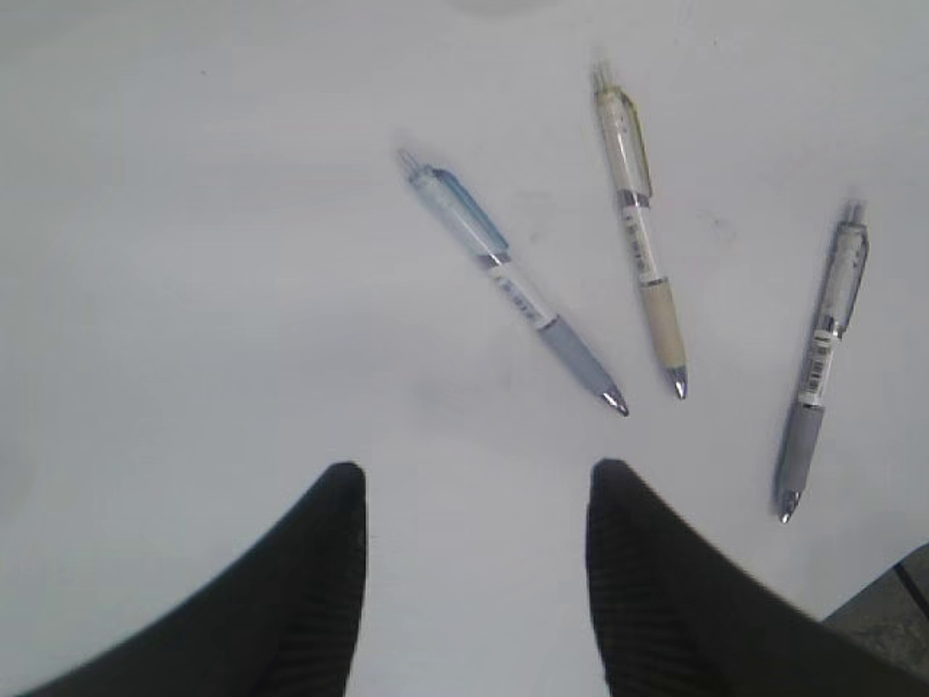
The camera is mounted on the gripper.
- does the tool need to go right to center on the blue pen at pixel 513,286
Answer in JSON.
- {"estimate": true}
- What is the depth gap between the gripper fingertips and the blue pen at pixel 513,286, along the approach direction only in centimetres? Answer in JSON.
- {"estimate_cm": 18.5}
